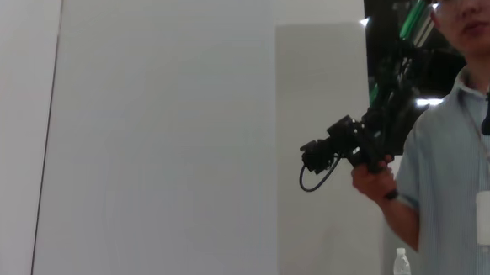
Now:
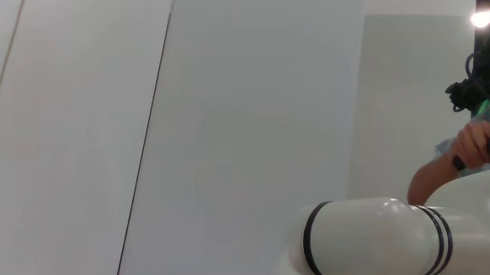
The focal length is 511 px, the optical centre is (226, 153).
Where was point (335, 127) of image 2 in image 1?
[259, 151]
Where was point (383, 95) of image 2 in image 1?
[286, 105]
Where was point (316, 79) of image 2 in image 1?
[233, 100]
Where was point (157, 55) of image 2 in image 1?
[47, 83]
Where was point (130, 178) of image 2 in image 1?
[26, 235]
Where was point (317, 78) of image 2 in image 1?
[235, 99]
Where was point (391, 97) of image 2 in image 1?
[295, 107]
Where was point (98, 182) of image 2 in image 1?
out of view
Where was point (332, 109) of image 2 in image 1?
[253, 132]
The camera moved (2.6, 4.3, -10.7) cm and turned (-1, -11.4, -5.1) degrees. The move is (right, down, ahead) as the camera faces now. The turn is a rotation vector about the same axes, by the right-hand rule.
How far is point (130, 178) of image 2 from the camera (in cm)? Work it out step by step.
In image 1: (26, 235)
Lens distortion: small
Without the rotation = (26, 235) rotated by (1, 11.4, 5.1) degrees = (131, 209)
Disparity in y = 209 - 178 = 31 px
Pixels from centre = 209 - 153 = 56 px
Depth = (focal length × move down - pixels from centre × move ahead) / disparity = (511 × 4.3 - 56 × (-10.7)) / 31 = (2197.3 - (-599.2)) / 31 = 2796.5 / 31 = 90.2 cm
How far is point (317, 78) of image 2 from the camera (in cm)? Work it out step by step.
In image 1: (235, 99)
Lens distortion: small
Without the rotation = (235, 99) rotated by (1, 11.4, 5.1) degrees = (344, 94)
Disparity in x = 344 - 317 = 27 px
Pixels from centre = 344 - 226 = 118 px
Depth = (focal length × move right - pixels from centre × move ahead) / disparity = (511 × 2.6 - 118 × (-10.7)) / 27 = (1328.6 - (-1262.6)) / 27 = 2591.2 / 27 = 96.0 cm
